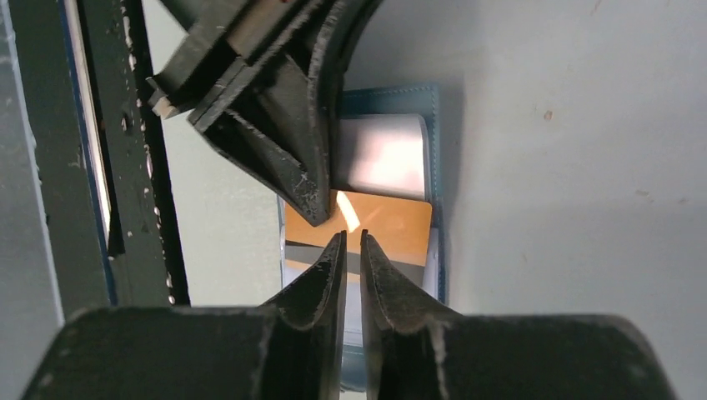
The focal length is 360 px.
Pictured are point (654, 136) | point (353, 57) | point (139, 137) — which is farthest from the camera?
point (139, 137)

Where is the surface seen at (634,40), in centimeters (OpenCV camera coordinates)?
(13.0, -7.5, 16.7)

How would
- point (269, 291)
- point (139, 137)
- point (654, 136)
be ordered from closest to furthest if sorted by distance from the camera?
1. point (654, 136)
2. point (269, 291)
3. point (139, 137)

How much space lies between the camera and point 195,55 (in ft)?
0.47

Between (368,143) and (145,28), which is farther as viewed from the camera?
(145,28)

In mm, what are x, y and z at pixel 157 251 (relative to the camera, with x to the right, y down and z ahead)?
(-148, 38, 267)

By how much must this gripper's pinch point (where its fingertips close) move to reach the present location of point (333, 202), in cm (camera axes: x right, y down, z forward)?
(-1.1, -1.5, 5.5)

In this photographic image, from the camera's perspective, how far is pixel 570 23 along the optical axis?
6.87 inches

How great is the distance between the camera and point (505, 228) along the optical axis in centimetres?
19.1

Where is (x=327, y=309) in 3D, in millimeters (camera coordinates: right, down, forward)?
(-6, 23, 74)

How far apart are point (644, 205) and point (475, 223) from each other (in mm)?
78

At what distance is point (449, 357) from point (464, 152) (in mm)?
176

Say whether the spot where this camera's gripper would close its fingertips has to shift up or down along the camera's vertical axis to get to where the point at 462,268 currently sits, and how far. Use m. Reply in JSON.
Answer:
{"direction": "down", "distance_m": 0.021}

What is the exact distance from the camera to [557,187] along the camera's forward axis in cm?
18.1

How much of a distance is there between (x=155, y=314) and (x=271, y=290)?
216 mm

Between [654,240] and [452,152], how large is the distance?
10.4 centimetres

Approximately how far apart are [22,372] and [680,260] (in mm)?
498

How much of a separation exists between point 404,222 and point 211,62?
0.12 meters

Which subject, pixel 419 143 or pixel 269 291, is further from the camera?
pixel 269 291

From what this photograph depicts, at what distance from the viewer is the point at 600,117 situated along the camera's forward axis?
0.17m

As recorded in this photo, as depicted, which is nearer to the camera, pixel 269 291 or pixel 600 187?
pixel 600 187

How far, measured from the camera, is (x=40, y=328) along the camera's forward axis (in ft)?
1.02

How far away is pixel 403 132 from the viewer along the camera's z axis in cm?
18.6

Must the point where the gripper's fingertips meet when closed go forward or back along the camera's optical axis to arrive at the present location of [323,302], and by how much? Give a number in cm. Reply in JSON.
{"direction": "back", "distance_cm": 7.0}

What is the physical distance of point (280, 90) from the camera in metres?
0.17

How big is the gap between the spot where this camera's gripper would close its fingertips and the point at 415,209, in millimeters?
55

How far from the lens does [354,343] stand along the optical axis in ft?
0.70
